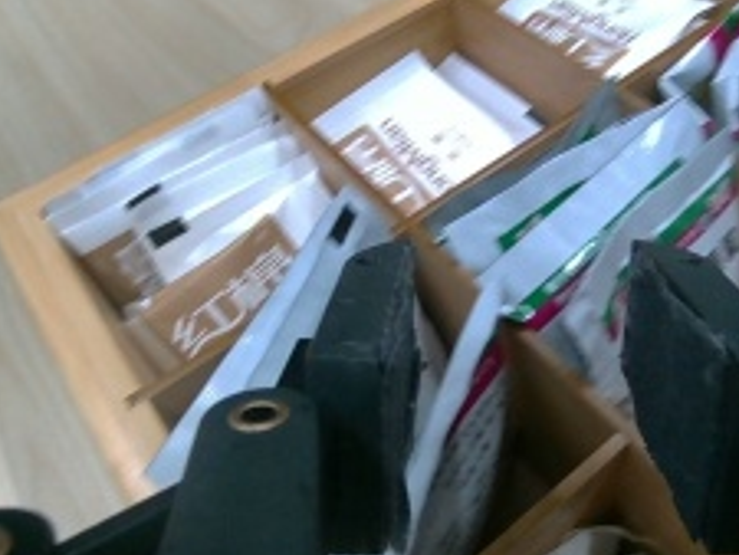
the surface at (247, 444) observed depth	6.7 cm
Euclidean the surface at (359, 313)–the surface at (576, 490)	6.8 cm
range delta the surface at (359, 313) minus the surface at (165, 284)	-12.2 cm
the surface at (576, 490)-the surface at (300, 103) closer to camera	the surface at (576, 490)
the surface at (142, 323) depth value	19.8 cm
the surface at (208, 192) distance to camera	20.1 cm
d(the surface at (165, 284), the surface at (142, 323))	1.3 cm
